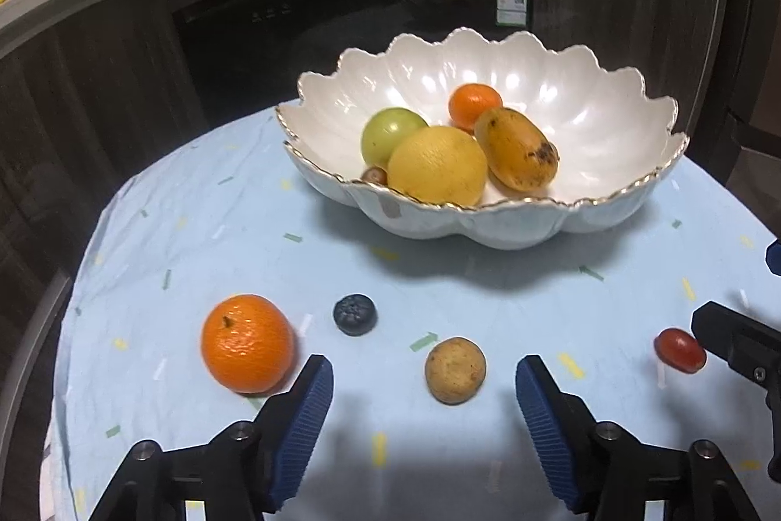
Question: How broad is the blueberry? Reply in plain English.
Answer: The width of the blueberry is 22 mm.

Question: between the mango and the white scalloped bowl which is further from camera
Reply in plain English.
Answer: Of the mango and the white scalloped bowl, the more distant from the viewpoint is the mango.

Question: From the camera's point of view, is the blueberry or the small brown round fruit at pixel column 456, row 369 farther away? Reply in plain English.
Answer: Of the pair the small brown round fruit at pixel column 456, row 369 and the blueberry, the one farther out is the blueberry.

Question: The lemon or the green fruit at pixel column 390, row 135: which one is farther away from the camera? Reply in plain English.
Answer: Of the two, the lemon and the green fruit at pixel column 390, row 135, the farther is the green fruit.

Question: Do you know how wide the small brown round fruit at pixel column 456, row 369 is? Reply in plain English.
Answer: The small brown round fruit at pixel column 456, row 369 is approximately 27 mm in width.

